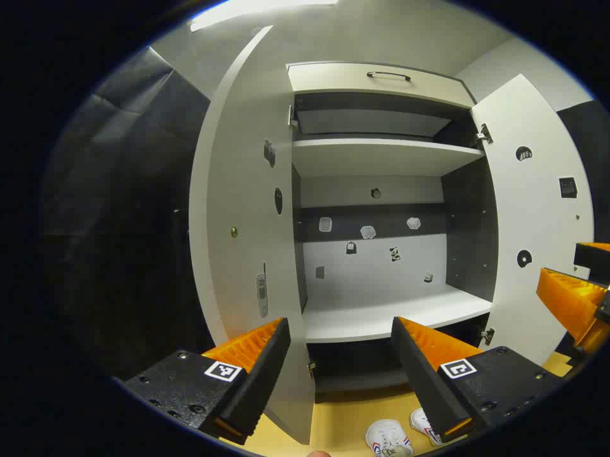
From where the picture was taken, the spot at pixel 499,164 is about 28.9 centimeters away.
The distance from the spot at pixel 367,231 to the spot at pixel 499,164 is 46.4 centimeters.
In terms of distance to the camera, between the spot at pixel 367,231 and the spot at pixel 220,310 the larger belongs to the spot at pixel 367,231.
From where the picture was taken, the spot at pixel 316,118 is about 53.1 centimeters away.
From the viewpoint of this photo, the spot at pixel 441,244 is 59.0 centimeters away.
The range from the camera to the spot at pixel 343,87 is 36.8 centimeters.
